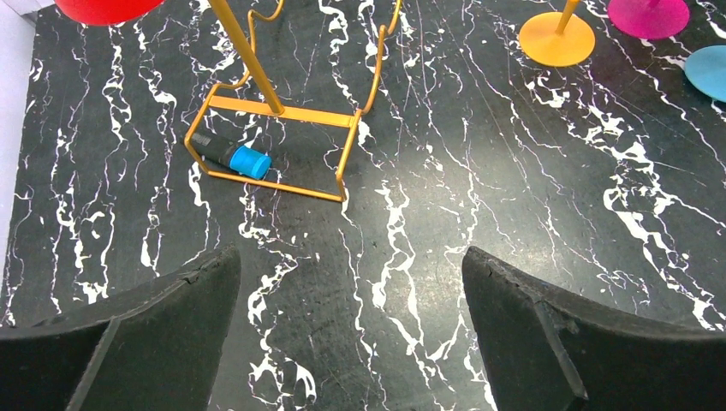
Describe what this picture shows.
Two dark gripper fingers reach over a black, white-veined surface holding an orange wire stand, a black cylindrical object with a blue end, and several colourful round bases, with part of a red object at the top left.

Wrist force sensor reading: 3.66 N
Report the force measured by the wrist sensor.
3.66 N

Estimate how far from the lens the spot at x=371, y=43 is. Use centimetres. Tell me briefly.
About 42cm from the camera.

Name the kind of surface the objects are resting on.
Black marble-patterned surface with white veins

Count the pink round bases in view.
One

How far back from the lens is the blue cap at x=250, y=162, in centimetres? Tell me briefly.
Estimated at 36cm.

